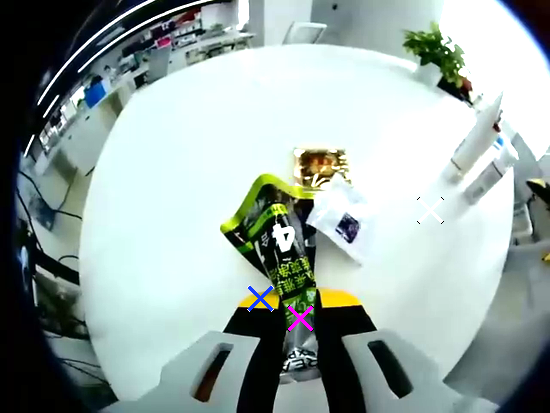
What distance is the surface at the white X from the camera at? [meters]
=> around 0.180 meters
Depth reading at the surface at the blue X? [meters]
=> around 0.092 meters
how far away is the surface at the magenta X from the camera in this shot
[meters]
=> around 0.087 meters
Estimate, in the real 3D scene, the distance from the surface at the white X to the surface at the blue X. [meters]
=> around 0.213 meters
